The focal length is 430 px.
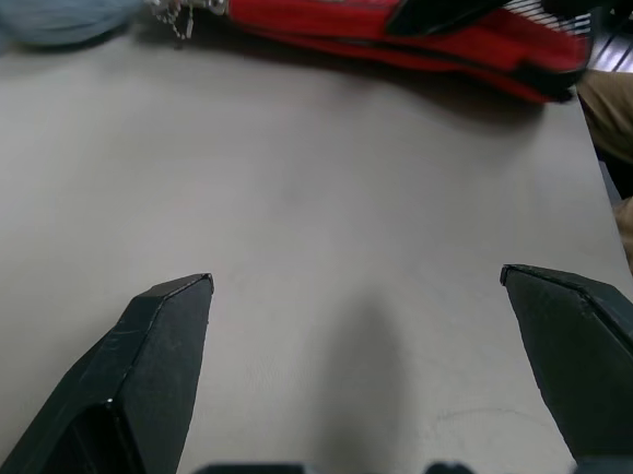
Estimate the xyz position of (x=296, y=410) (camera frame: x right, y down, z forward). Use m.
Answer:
(-0.005, 0.045, 0.113)

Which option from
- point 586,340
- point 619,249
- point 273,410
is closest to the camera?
point 586,340

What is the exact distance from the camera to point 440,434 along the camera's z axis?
116mm

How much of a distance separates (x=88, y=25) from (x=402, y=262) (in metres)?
0.187

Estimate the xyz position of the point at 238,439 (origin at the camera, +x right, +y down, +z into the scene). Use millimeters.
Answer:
(-19, 50, 106)

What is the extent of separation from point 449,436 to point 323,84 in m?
0.168

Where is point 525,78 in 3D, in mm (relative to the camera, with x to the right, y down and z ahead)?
(100, -76, 205)

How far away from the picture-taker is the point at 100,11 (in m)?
0.206

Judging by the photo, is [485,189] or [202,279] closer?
[202,279]

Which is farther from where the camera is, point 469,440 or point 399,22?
point 399,22

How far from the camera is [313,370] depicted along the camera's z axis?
121mm

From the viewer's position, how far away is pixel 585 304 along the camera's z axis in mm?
73

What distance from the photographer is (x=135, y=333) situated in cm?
6.8

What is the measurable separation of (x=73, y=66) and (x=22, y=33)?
0.107 feet

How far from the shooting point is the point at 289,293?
13.6cm

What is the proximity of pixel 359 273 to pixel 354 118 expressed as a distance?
3.54 inches

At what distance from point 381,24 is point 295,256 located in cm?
12.9

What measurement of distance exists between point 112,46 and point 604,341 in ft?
0.745

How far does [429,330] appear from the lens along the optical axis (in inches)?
5.39

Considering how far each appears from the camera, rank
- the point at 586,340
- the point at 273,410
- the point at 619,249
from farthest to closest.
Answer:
1. the point at 619,249
2. the point at 273,410
3. the point at 586,340

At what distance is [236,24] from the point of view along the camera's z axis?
218 mm

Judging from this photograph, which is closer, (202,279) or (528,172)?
(202,279)

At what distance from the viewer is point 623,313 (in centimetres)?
6.9
